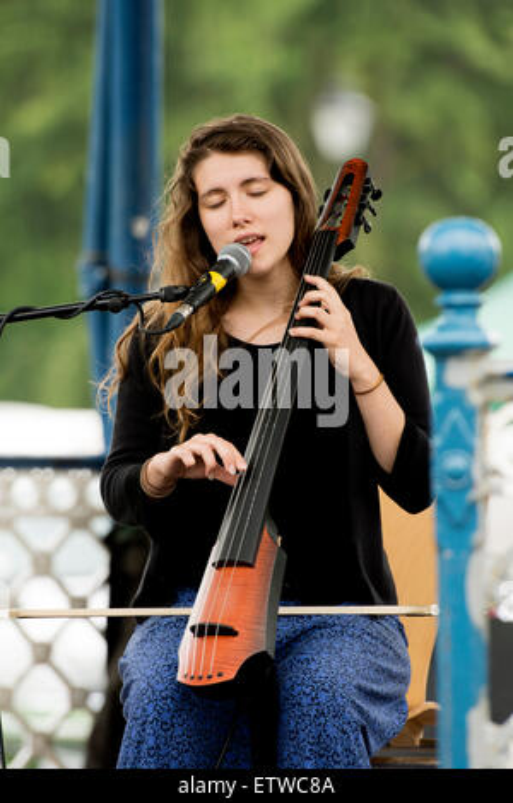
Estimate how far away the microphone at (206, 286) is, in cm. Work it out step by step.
Edge pixels: (239, 243), (165, 332)
Real size across the line of sight ≈ 19.3 cm
Size in pixels = sqrt((239 - 165)^2 + (332 - 243)^2) = 116 px
Focal length ≈ 5290 px
Distance from the camera = focal length * real size / size in pixels = 5290 * 19.3 / 116 = 880.1 cm
